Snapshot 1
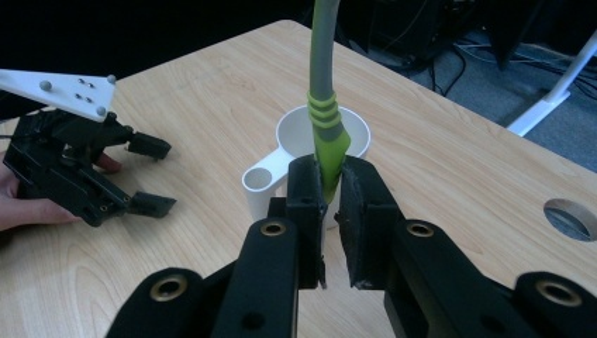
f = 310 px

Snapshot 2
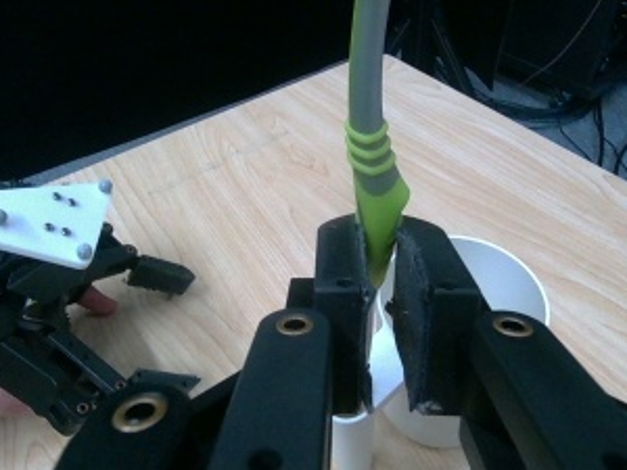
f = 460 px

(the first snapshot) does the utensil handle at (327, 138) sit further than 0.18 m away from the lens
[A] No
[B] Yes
A
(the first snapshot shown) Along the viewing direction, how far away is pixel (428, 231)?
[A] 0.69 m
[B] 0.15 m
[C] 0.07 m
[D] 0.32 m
C
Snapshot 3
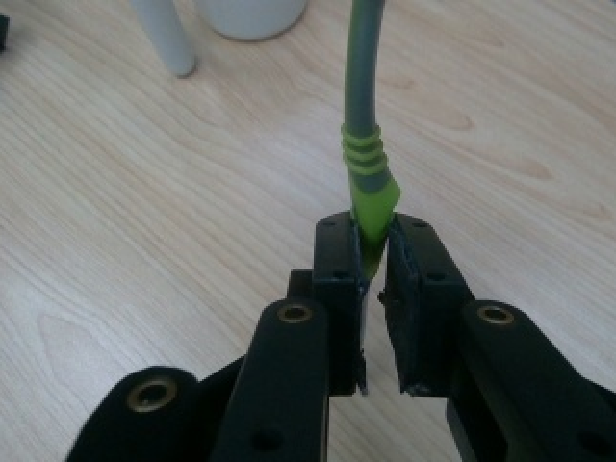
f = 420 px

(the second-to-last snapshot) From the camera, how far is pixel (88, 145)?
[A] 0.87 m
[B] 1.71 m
A
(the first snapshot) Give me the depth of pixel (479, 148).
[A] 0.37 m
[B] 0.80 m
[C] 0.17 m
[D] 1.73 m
A
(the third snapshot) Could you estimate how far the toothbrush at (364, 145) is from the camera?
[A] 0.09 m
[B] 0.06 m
A
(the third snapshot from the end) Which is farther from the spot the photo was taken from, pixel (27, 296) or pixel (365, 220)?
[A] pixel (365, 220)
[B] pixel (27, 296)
B
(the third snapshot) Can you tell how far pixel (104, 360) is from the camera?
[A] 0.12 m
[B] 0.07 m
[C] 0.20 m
C
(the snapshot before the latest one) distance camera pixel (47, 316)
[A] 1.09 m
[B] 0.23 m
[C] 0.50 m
B
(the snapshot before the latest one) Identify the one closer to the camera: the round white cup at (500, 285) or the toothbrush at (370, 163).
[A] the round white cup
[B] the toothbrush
B
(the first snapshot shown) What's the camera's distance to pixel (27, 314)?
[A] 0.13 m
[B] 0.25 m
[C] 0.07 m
B
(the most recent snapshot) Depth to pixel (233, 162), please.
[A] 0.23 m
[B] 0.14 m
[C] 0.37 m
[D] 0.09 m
A
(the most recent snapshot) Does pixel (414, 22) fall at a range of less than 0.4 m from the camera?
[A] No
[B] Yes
B
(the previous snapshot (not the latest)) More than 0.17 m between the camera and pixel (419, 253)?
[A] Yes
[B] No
B
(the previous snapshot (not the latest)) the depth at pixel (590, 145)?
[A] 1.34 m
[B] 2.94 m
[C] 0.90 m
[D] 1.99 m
A
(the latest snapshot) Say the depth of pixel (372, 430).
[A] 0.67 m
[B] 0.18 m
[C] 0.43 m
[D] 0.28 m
B
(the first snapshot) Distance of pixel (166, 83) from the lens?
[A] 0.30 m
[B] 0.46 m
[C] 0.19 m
B
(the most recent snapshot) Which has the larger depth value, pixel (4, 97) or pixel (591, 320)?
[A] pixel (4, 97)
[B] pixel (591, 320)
A
